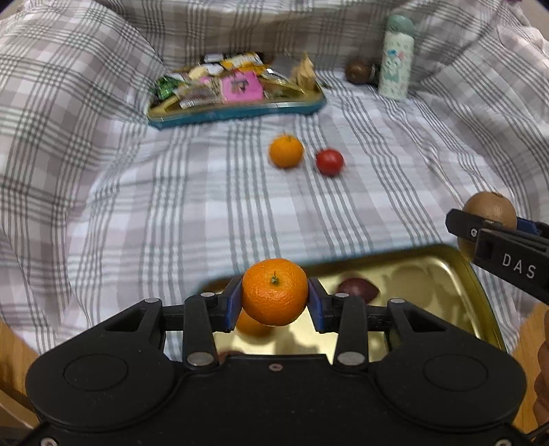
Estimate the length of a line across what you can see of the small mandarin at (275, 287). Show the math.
Actual size ≈ 3.7 cm
Opposite edges: (275, 258), (275, 326)
Size in pixels = 326 - 258 = 68 px
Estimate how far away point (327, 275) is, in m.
0.25
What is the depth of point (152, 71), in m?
0.42
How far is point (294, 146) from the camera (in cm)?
30.0
